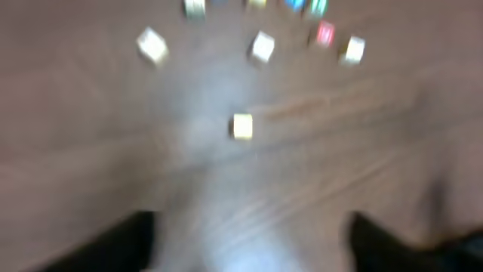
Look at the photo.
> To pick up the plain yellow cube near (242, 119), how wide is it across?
0.03 metres
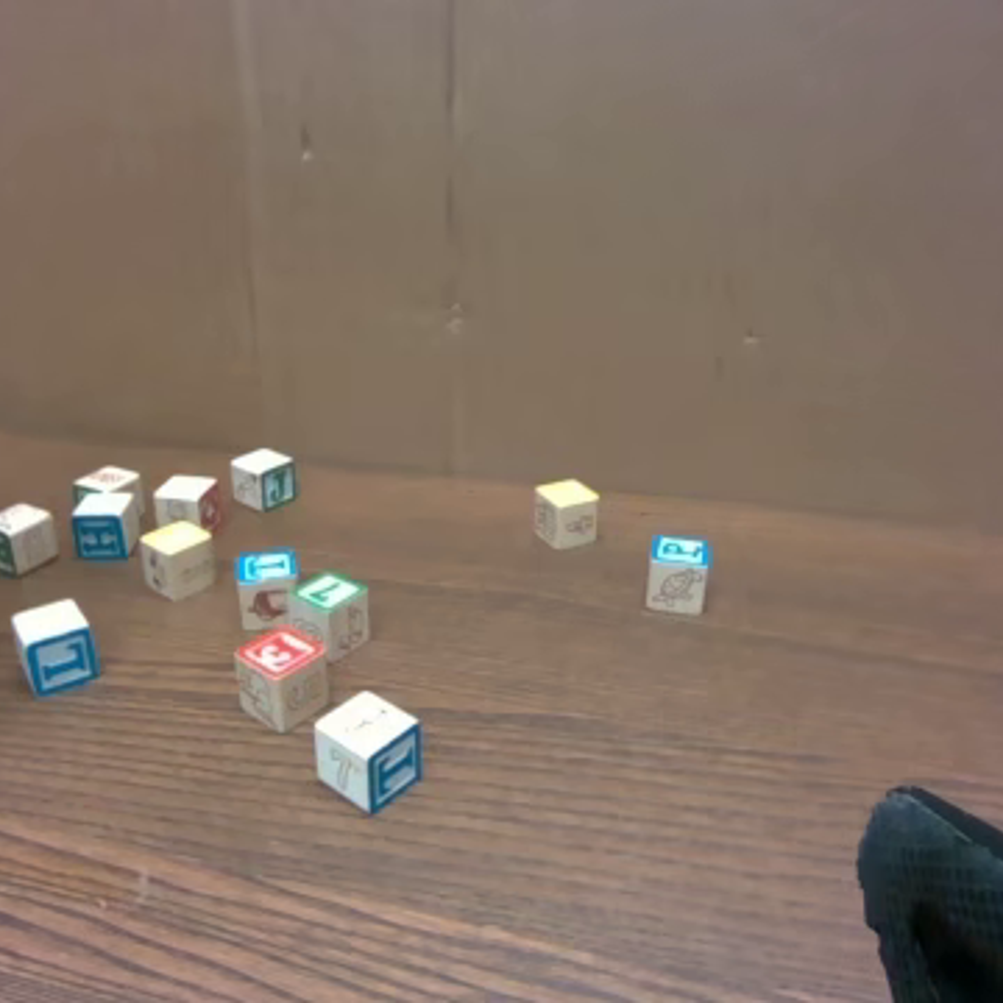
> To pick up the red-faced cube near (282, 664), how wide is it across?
0.04 metres
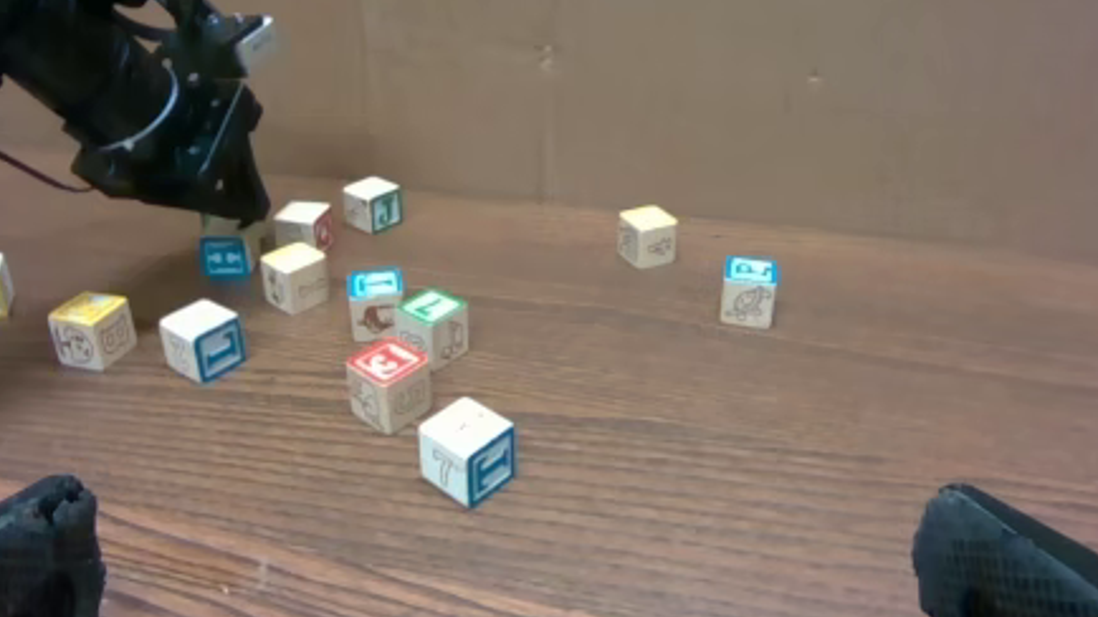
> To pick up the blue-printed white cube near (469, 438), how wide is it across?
0.04 metres
